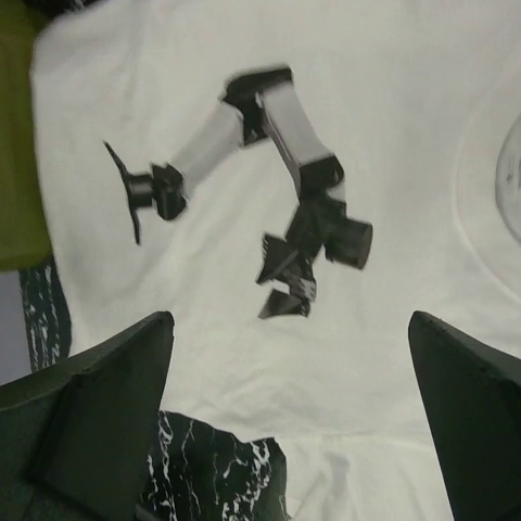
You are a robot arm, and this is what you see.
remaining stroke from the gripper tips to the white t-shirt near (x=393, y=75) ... 20.2 cm
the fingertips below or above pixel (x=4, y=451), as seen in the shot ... above
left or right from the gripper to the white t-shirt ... right
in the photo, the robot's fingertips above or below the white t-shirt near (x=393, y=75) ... below
